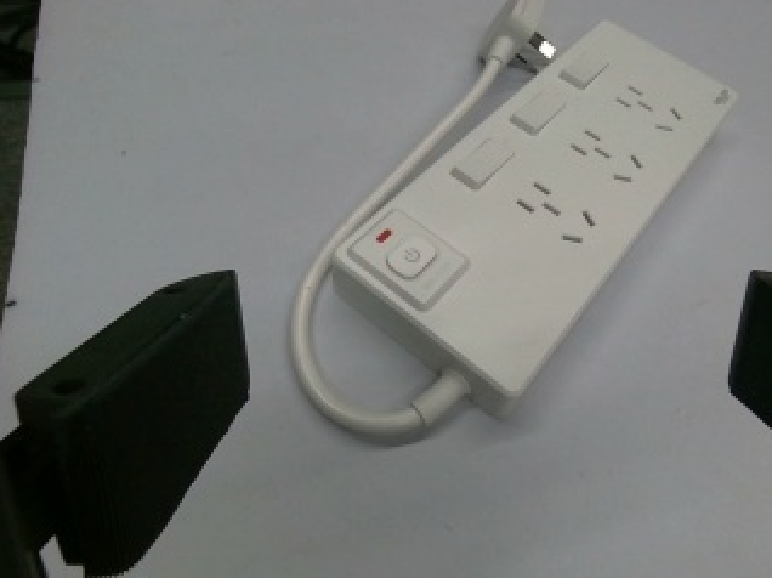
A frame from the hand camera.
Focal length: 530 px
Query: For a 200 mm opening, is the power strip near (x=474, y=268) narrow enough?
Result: yes
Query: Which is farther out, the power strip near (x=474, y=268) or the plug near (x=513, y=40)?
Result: the plug
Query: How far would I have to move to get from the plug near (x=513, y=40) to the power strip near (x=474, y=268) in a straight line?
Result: about 145 mm
